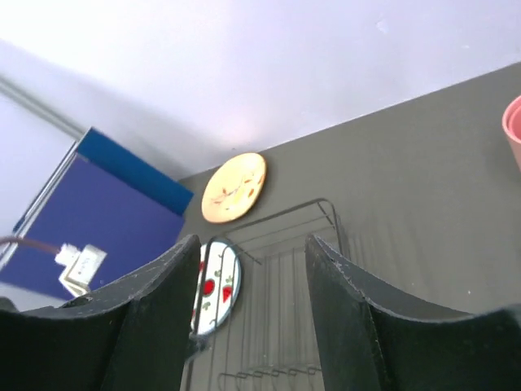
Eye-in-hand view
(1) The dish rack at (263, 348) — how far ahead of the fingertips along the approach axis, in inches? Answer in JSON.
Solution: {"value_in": 2.7}
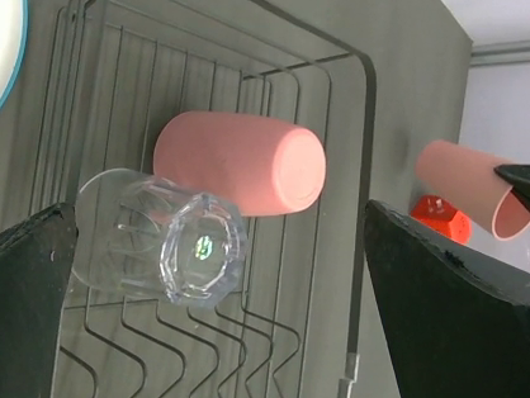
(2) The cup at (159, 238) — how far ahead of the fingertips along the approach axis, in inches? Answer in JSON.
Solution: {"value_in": 2.1}
